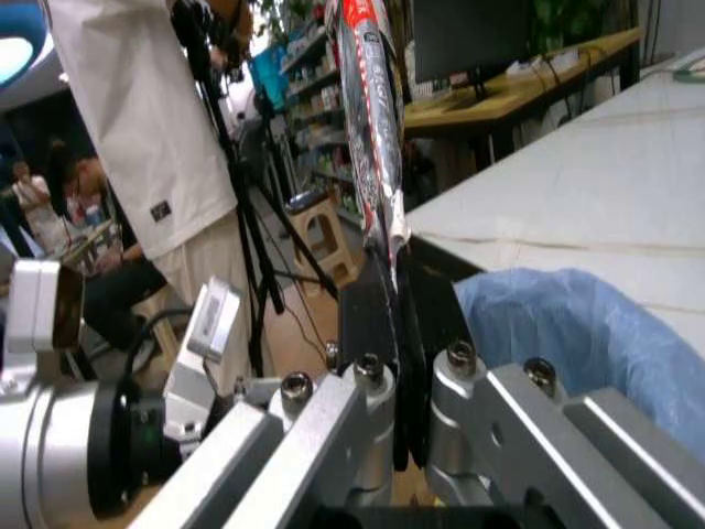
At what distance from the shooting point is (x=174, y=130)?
0.92 m

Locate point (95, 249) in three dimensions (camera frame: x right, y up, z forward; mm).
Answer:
(-1511, 64, 2137)

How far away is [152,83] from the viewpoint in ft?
2.90

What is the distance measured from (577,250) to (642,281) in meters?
0.07

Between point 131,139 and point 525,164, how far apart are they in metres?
0.90

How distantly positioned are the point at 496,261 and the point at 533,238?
0.05 m

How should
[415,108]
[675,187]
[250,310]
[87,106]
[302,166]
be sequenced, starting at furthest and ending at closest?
[302,166] > [415,108] > [250,310] > [87,106] > [675,187]

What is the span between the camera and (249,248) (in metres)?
1.14

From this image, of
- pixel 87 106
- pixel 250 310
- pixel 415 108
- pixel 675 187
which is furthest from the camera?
pixel 415 108

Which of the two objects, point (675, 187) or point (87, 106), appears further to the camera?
point (87, 106)

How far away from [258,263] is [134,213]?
0.43m

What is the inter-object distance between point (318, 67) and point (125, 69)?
2.75 metres

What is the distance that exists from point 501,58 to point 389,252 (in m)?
1.33

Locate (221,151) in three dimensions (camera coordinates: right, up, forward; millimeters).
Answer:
(-356, 242, 1021)

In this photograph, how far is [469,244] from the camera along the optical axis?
0.48m

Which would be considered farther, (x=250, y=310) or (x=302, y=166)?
(x=302, y=166)

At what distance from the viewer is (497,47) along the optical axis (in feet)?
4.03

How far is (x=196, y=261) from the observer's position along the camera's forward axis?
969 millimetres

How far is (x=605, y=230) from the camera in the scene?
386 mm

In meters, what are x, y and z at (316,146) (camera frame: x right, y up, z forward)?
(-0.326, 0.978, 3.945)

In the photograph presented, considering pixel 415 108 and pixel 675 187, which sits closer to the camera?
pixel 675 187

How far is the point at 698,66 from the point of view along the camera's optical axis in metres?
0.67

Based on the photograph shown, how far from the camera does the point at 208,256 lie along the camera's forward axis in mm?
983
